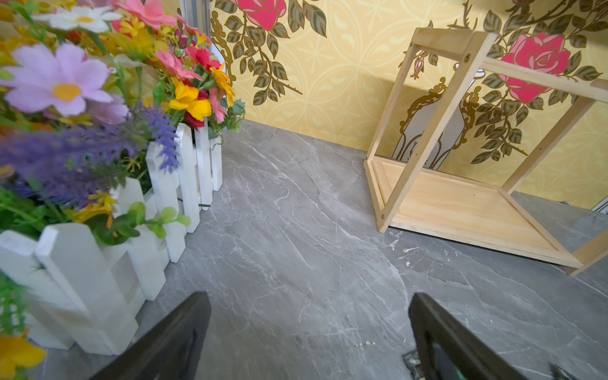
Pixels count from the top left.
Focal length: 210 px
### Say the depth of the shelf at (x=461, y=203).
Seen from the camera, the shelf at (x=461, y=203) lies at a depth of 0.376 m.

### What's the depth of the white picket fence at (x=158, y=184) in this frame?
The white picket fence at (x=158, y=184) sits 0.151 m from the camera.

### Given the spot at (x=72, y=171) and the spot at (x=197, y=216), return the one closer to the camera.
Of the spot at (x=72, y=171) and the spot at (x=197, y=216), the shallower in depth is the spot at (x=72, y=171).

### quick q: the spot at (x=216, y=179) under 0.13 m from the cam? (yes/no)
no

